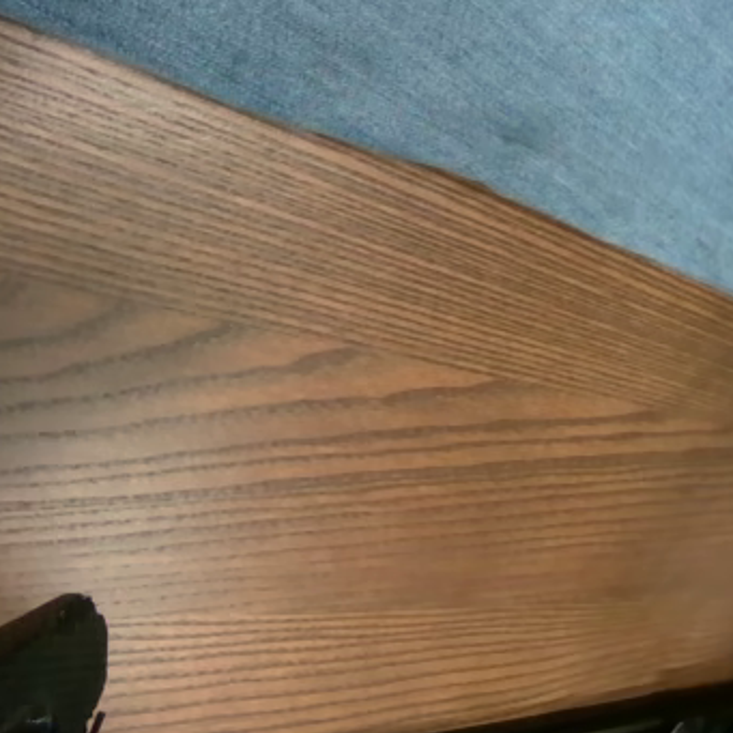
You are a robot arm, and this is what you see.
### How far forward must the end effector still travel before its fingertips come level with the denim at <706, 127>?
24.8 cm

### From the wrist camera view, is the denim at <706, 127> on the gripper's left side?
Nope

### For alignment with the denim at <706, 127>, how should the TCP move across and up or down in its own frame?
11.6 cm right, 4.2 cm up

